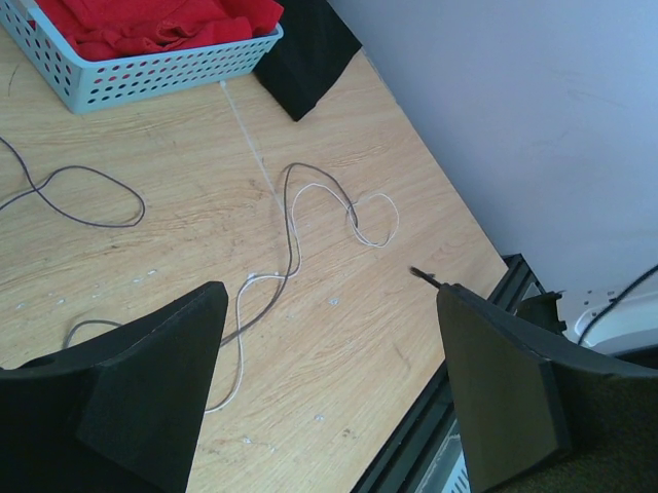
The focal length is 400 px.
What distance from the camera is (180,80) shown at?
47.8cm

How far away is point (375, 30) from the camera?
868mm

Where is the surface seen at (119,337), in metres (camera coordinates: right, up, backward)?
(-0.048, -0.021, -0.091)

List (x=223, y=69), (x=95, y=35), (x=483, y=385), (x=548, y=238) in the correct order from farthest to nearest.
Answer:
(x=548, y=238), (x=223, y=69), (x=95, y=35), (x=483, y=385)

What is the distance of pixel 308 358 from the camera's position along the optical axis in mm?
457

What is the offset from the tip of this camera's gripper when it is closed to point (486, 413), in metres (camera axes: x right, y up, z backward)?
(0.046, -0.024, 0.048)

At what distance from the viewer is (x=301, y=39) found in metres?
0.664

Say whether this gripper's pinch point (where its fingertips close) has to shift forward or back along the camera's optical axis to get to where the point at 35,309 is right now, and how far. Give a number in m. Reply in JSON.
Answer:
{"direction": "forward", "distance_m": 0.173}

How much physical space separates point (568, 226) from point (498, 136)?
228 mm

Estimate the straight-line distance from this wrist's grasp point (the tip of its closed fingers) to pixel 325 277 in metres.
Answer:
0.372

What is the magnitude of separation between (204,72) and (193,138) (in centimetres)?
8.5

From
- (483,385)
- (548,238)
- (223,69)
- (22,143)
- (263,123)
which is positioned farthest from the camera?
(548,238)

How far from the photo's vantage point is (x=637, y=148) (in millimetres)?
678

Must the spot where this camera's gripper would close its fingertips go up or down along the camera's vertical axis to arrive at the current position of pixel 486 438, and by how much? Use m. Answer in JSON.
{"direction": "down", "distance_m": 0.031}

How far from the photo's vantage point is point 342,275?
54.1cm

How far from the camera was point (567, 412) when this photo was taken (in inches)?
2.62

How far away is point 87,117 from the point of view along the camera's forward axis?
1.369 ft

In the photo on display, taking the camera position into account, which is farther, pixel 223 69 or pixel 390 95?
pixel 390 95

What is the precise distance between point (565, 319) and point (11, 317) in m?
0.587

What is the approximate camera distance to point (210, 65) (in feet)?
1.606

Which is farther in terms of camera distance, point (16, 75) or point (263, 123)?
point (263, 123)

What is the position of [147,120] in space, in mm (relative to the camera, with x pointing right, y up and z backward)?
(-209, 146, -459)

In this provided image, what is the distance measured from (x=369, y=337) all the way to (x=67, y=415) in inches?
18.88

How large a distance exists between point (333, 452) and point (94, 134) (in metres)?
0.419

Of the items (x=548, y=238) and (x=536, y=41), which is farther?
(x=548, y=238)

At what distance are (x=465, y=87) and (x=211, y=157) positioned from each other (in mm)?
564

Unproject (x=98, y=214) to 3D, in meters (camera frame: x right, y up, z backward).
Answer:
(-0.222, 0.032, -0.384)
